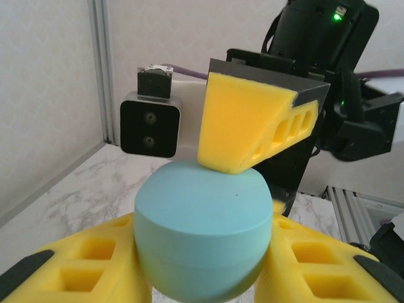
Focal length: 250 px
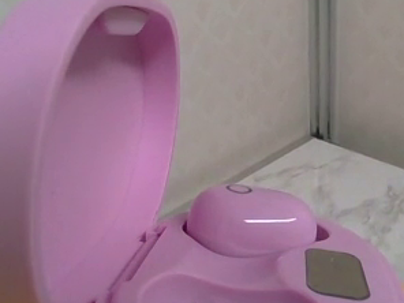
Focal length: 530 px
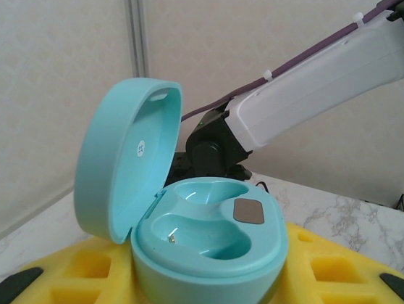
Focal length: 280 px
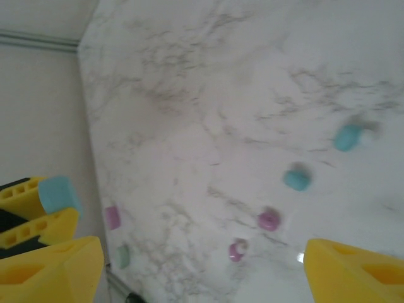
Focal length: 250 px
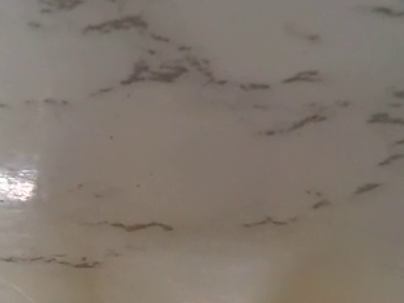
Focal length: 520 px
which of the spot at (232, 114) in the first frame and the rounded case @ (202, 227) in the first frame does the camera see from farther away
spot at (232, 114) in the first frame
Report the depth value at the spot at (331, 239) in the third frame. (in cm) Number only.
53.2
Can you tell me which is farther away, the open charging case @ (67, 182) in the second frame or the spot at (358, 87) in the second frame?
spot at (358, 87) in the second frame
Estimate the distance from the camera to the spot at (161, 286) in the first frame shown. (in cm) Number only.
6.1
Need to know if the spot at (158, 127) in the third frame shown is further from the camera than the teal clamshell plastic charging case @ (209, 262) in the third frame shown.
yes
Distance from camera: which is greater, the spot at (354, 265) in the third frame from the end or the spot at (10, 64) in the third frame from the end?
spot at (10, 64) in the third frame from the end
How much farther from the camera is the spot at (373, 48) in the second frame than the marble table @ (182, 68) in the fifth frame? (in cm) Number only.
79.1
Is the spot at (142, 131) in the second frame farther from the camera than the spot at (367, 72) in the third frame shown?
no
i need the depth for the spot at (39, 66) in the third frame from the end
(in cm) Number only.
56.0
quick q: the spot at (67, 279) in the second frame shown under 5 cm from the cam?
no
